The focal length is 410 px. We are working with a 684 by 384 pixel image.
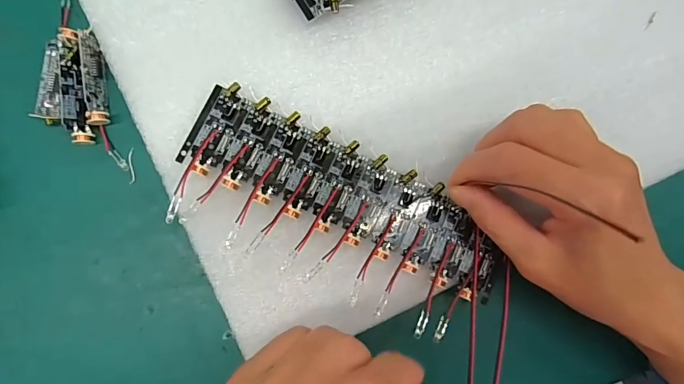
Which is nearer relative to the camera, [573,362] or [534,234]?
[534,234]

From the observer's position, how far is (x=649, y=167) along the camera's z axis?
222 mm

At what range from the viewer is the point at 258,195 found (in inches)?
7.49

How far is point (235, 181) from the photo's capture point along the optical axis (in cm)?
19.1

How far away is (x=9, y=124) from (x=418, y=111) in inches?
7.78

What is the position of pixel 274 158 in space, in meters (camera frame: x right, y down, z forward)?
(-0.033, -0.016, 0.196)

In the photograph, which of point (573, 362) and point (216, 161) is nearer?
point (216, 161)

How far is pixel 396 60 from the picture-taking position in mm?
208

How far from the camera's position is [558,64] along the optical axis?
219 millimetres

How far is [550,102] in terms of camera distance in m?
0.216

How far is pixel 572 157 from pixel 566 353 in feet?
0.430

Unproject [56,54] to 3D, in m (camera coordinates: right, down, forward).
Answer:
(-0.137, -0.066, 0.195)

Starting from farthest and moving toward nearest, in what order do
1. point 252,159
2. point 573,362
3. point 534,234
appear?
1. point 573,362
2. point 252,159
3. point 534,234

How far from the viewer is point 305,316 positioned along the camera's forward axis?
19.9cm

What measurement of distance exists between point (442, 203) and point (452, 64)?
2.84 inches

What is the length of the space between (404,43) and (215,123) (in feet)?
0.338

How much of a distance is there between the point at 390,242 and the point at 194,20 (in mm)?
147

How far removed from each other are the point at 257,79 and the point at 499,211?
0.428ft

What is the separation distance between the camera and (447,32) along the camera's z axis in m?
0.212

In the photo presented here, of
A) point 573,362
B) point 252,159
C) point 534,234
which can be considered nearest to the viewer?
point 534,234

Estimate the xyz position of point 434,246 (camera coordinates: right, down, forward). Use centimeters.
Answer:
(4.6, 2.7, 20.2)

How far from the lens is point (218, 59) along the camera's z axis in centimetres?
20.2

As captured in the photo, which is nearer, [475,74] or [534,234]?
[534,234]
